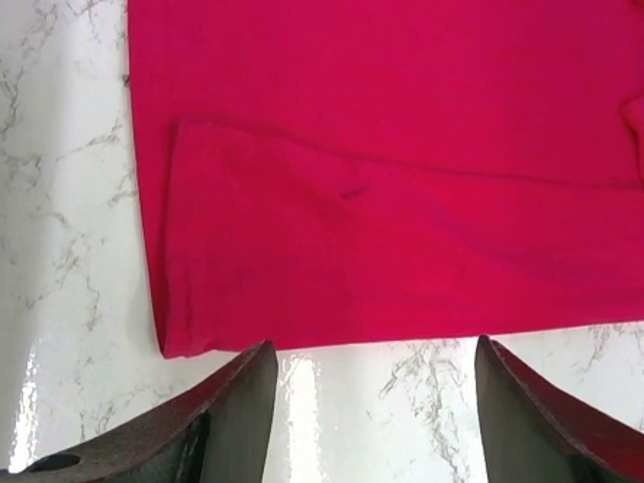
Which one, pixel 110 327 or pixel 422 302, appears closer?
pixel 110 327

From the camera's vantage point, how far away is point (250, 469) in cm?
11.5

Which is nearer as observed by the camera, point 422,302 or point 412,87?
point 422,302

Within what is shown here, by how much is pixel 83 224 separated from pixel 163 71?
0.10 metres

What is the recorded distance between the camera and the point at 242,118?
1.201ft

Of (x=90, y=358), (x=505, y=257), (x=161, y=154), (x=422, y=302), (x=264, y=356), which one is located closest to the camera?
(x=264, y=356)

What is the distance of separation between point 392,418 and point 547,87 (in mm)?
295

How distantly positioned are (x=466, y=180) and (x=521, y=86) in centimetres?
10.2

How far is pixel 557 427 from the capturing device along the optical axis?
0.08m

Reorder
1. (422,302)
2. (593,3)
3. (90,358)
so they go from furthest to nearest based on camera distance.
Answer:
(593,3), (422,302), (90,358)

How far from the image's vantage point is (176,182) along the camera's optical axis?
0.34 meters

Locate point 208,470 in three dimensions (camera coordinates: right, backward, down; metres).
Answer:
(-0.018, -0.088, 0.036)

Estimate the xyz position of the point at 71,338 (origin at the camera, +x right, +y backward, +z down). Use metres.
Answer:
(-0.135, -0.317, 0.053)

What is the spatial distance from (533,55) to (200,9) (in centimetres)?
26.2

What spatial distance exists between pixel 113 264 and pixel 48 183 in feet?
0.18

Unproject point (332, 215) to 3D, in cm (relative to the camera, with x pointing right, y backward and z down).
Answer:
(0.8, -37.3, -1.7)

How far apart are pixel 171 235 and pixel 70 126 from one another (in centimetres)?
8.1

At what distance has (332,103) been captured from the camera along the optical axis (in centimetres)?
39.0

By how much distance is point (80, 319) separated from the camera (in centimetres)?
32.0

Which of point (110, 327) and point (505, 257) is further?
point (505, 257)

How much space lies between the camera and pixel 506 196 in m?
0.42

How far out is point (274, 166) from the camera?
36.4 centimetres

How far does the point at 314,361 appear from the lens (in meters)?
0.36
